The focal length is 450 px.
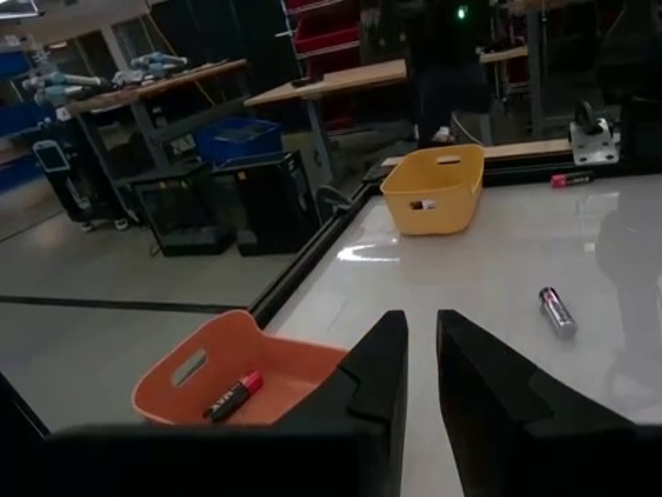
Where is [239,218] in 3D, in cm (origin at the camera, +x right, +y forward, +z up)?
(-54.3, 276.1, 17.8)

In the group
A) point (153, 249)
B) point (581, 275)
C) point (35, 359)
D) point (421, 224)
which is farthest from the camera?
point (153, 249)

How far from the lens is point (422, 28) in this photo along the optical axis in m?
0.40

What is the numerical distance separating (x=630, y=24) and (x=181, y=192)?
8.648 feet

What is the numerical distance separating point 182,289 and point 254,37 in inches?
98.35

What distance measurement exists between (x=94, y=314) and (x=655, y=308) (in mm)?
2722

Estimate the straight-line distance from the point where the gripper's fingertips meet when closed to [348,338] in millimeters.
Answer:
280

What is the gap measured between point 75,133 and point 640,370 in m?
3.91

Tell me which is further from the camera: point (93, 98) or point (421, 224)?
point (93, 98)

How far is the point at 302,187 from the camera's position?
2508mm

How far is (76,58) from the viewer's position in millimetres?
4648

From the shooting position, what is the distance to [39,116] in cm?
376.5

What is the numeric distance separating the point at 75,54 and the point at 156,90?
1.92 meters

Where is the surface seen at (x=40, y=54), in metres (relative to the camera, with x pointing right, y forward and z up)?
(-2.731, 4.516, 1.836)

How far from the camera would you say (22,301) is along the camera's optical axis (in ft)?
9.78

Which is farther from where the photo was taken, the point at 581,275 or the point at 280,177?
the point at 280,177

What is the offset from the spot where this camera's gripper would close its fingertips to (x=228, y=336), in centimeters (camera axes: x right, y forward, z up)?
(-9.8, 24.1, -4.7)

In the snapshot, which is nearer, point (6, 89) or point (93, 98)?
point (93, 98)

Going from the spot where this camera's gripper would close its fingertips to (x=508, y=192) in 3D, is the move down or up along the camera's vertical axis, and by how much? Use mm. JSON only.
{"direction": "up", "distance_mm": 92}

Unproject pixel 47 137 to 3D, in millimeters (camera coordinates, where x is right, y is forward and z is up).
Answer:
(-2086, 3523, 823)

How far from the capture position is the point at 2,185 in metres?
4.33

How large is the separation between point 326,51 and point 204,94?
1.10 m

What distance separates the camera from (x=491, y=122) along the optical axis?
3.01 meters

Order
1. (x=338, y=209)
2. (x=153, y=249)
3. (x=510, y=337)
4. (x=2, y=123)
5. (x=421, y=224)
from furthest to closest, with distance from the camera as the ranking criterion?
1. (x=2, y=123)
2. (x=153, y=249)
3. (x=338, y=209)
4. (x=421, y=224)
5. (x=510, y=337)

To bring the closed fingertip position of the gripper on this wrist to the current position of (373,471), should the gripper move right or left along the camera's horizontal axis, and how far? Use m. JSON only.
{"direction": "left", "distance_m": 0.017}

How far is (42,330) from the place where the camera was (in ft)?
8.29

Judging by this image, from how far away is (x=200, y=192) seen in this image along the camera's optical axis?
277.7cm
